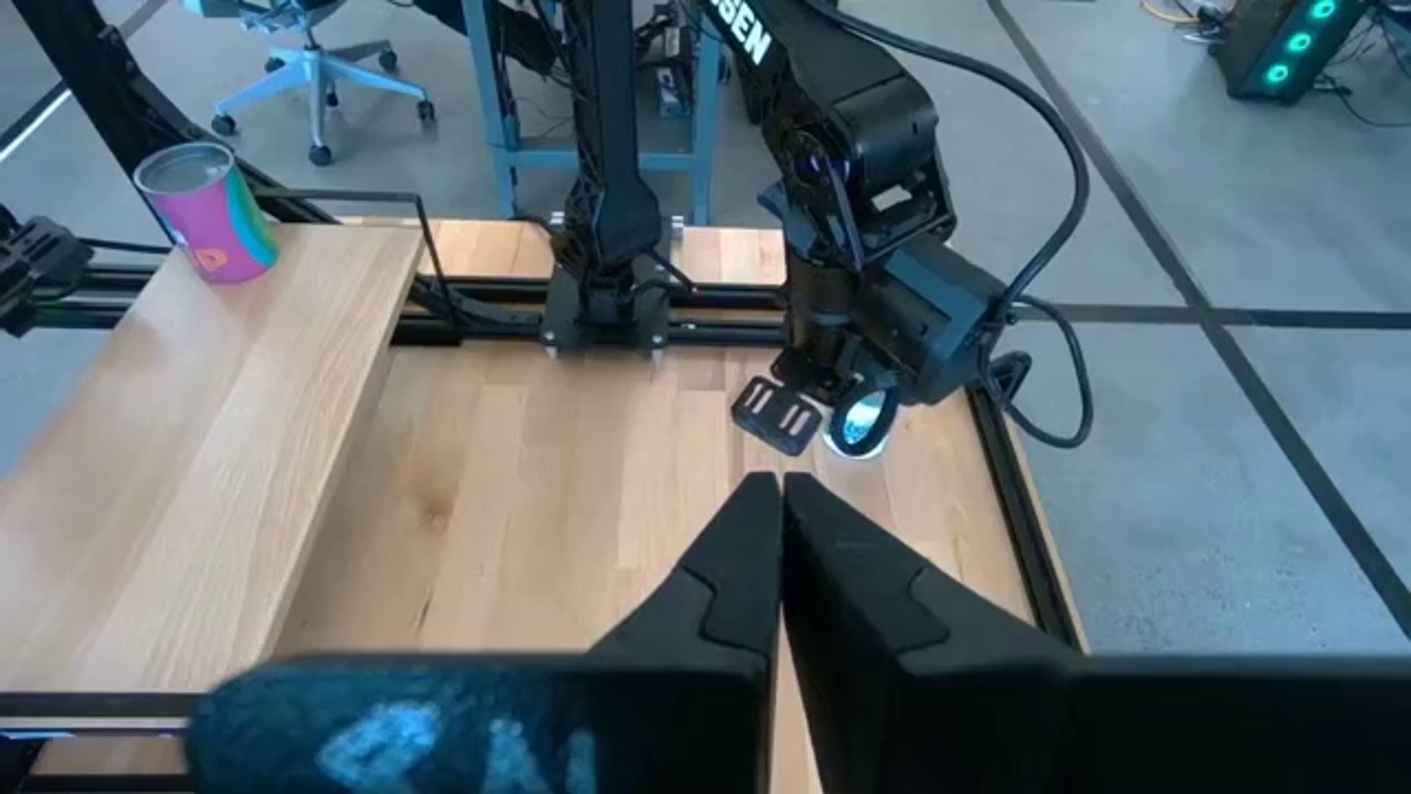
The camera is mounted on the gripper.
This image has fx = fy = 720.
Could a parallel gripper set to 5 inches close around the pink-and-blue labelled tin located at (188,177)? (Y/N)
Y

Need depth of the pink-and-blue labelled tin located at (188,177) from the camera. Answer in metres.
0.526

